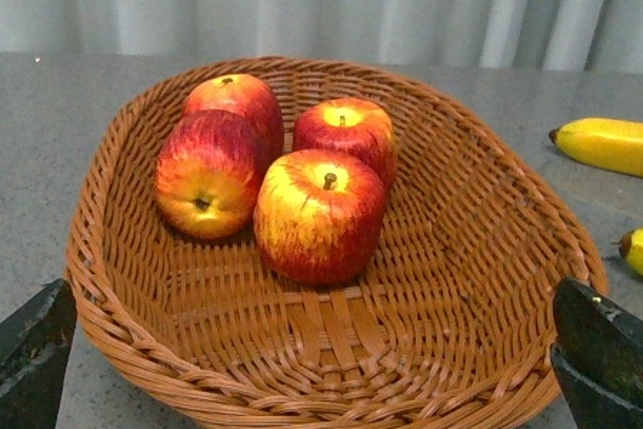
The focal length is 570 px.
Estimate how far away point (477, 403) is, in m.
0.179
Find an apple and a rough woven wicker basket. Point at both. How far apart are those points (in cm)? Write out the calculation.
Apple: at (319, 210), depth ≈ 27.6 cm
Rough woven wicker basket: at (350, 385), depth ≈ 25.1 cm
Difference in the image plane ≈ 7.6 cm
Depth difference = 27.6 - 25.1 = 2.5 cm
Distance = √(difference in the image plane² + depth difference²) = √(7.6² + 2.5²) = 8.0 cm
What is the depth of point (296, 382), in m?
0.252
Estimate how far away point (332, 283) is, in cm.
30.8
